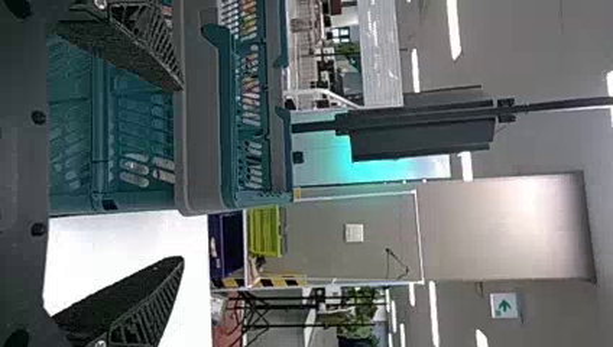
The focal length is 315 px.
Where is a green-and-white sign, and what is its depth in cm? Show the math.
Location: (505, 305)
Endpoints: (491, 305), (519, 305)
Span in the image = 519 - 491 = 28 px
Actual span: about 25.7 cm
Distance = focal length * actual span / span in the image = 315 * 25.7 / 28 = 289.1 cm
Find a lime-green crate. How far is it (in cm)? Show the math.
Location: (266, 231)
Endpoints: (248, 232), (280, 230)
Span in the image = sqrt((280 - 248)^2 + (232 - 230)^2) = 32 px
Actual span: about 21.2 cm
Distance = focal length * actual span / span in the image = 315 * 21.2 / 32 = 208.7 cm
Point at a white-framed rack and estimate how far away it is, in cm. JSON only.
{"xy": [417, 239], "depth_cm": 216.4}
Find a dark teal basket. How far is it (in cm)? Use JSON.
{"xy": [198, 158], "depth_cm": 29.8}
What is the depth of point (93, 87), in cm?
31.5
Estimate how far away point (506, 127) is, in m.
3.075
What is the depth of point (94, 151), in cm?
30.8
